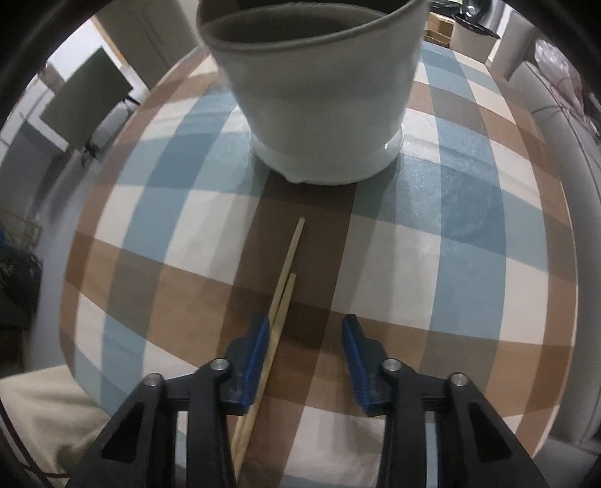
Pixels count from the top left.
Q: Depth estimate for the holder at column 323, row 94, please. It may not be in the frame, in which case answer "absent".
A: 0.075 meters
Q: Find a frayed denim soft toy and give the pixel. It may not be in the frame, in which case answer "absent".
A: absent
